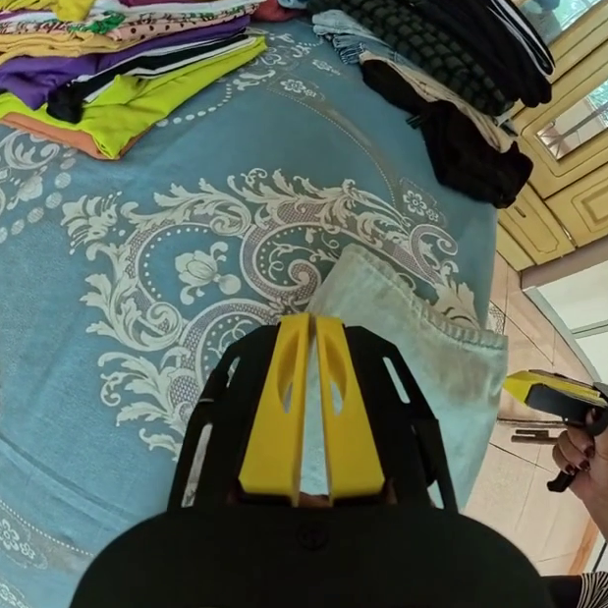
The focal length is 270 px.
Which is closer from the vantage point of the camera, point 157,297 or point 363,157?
point 157,297

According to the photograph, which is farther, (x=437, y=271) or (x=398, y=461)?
(x=437, y=271)

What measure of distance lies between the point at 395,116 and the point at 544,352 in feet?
5.642

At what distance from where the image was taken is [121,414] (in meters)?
0.182

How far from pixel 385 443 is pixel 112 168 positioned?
1.111 feet

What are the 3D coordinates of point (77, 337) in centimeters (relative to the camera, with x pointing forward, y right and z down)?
(18.7, -19.3, 2.4)

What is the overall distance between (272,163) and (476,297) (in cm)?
30.6

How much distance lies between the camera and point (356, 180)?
1.065ft

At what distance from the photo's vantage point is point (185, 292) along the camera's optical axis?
22.7cm

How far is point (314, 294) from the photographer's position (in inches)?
10.06

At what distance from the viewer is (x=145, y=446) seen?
0.181 meters

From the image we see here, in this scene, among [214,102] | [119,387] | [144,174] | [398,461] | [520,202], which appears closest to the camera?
[398,461]

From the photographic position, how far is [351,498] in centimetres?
5.6

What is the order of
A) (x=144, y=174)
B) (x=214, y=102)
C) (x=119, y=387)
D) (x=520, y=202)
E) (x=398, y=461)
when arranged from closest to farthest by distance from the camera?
(x=398, y=461), (x=119, y=387), (x=144, y=174), (x=214, y=102), (x=520, y=202)

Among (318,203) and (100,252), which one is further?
(318,203)

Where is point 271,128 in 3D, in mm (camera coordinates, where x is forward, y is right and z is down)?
(312, -42, -223)

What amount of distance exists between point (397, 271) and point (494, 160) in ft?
1.044

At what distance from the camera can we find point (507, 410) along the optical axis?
1.055 metres

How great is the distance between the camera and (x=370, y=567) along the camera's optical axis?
36 millimetres

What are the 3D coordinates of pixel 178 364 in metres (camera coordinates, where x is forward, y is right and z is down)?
(0.208, -0.103, 0.048)

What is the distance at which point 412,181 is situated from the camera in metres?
0.359

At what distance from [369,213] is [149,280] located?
24.7cm

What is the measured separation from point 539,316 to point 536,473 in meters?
0.979
